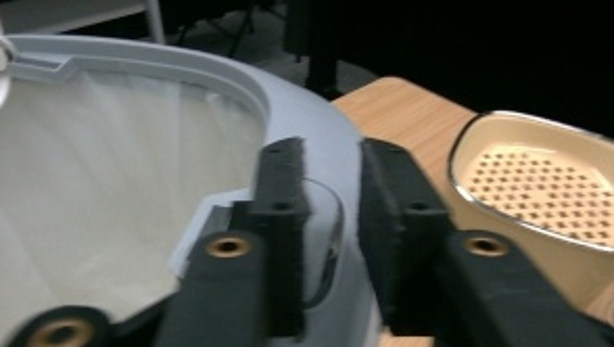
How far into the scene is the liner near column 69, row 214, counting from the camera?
23.6 centimetres.

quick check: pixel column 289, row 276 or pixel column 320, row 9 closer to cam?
Pixel column 289, row 276.

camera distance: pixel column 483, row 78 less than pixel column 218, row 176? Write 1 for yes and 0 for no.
0

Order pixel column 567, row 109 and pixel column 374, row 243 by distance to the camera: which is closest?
Pixel column 374, row 243.

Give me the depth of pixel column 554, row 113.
109.6 centimetres.

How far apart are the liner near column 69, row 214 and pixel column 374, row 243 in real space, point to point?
20.1 centimetres.

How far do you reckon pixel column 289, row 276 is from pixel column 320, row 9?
153.0 centimetres.

